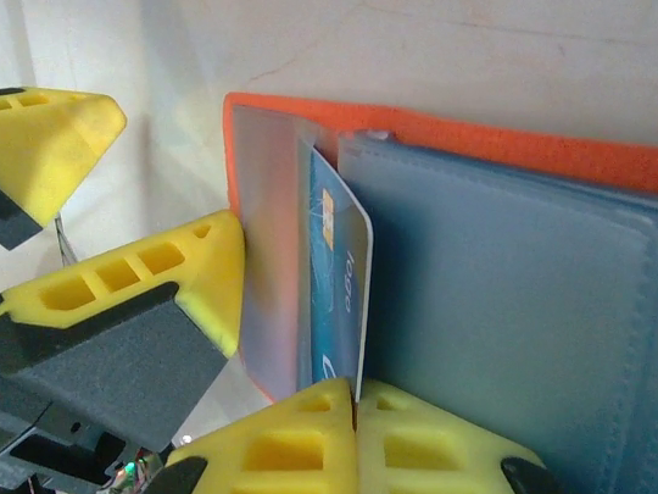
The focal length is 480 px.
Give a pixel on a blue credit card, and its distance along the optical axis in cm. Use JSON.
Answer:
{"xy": [335, 270], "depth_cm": 9.9}

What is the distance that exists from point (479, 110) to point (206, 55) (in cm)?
10.8

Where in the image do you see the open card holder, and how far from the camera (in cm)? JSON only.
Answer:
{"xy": [545, 153], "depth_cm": 6.6}

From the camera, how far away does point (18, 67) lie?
51.3cm

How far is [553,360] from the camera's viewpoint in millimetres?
63

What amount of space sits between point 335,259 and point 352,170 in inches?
0.78

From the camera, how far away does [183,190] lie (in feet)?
0.650

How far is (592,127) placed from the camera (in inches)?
2.40

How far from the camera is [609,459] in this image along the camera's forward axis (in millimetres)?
60

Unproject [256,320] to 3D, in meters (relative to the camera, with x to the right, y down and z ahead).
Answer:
(-0.024, 0.024, 0.162)

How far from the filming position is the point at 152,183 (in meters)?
0.232

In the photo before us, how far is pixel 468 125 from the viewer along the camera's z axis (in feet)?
0.250

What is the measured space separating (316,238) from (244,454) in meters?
0.052

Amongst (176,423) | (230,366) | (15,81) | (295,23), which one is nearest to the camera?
(295,23)

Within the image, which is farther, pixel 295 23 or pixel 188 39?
pixel 188 39

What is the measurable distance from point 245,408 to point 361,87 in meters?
0.144

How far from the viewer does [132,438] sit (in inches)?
5.17

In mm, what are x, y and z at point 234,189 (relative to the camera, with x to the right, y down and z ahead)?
(-30, -18, 153)

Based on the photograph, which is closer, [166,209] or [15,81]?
[166,209]
